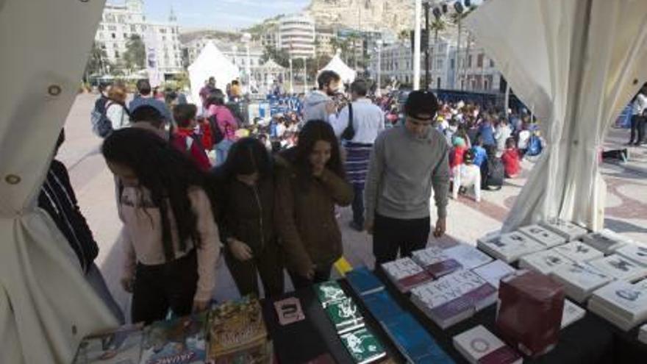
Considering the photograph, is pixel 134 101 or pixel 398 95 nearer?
pixel 134 101

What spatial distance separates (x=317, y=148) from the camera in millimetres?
2043

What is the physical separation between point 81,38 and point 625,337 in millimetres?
2368

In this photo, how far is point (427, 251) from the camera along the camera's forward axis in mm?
2178

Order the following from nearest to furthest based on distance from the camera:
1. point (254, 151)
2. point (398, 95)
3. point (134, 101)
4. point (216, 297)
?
1. point (254, 151)
2. point (216, 297)
3. point (134, 101)
4. point (398, 95)

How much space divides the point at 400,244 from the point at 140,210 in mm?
1693

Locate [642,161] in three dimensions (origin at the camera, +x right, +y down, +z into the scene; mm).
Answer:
(6732, -434, 8008)

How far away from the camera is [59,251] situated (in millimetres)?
1530

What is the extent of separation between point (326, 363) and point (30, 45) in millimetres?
1443

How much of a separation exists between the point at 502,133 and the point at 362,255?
20.4 feet

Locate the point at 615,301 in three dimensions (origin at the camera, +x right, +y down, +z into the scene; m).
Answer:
(1.29, 0.53, 1.68)

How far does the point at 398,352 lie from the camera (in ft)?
4.84

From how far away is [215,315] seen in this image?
163cm

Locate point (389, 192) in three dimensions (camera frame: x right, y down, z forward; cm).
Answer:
(44, 7, 256)

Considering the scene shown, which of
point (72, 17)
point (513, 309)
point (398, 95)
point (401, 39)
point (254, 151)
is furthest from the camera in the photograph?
point (401, 39)

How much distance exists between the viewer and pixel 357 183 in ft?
14.2

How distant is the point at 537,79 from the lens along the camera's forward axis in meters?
2.70

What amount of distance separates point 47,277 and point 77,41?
94 centimetres

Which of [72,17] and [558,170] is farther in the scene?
[558,170]

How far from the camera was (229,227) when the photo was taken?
6.82 ft

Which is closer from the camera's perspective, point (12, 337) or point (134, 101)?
point (12, 337)

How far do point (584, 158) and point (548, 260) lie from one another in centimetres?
119

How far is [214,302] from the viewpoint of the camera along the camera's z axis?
2.17 meters
